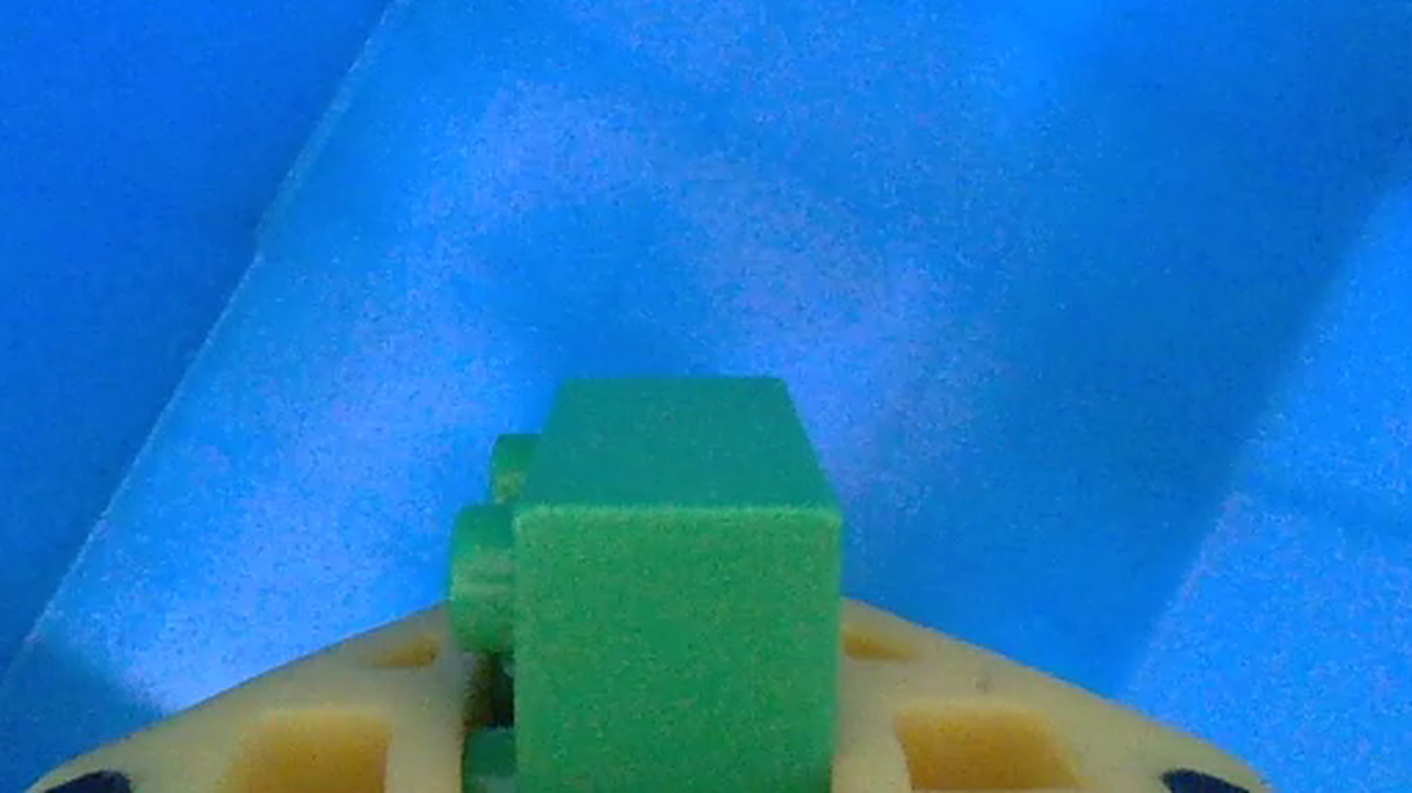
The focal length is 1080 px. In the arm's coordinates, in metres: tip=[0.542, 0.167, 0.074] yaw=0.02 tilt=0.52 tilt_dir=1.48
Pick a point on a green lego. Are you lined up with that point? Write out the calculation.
Green lego: at (650, 556)
Going straight down, the gripper lands at: (645, 655)
Offset right in the picture ≈ -0.002 m
Offset up in the picture ≈ 0.015 m
Picture right, in the arm's axes = (cos(yaw), sin(yaw)) = (cos(0.02), sin(0.02)) = (1.000, 0.020)
Picture up, in the arm's axes = (-sin(yaw), cos(yaw)) = (-0.020, 1.000)
Move = offset right · picture right + offset up · picture up = -0.002 · (1.000, 0.020) + 0.015 · (-0.020, 1.000) = (-0.002, 0.015) m
Goal = tip + move = (0.542, 0.167) + (-0.002, 0.015) = (0.540, 0.182) m
Length of the move = √((-0.002)² + 0.015²) = 0.015 m
Lined up (within 0.02 m)? 0.015 < 0.02, so yes
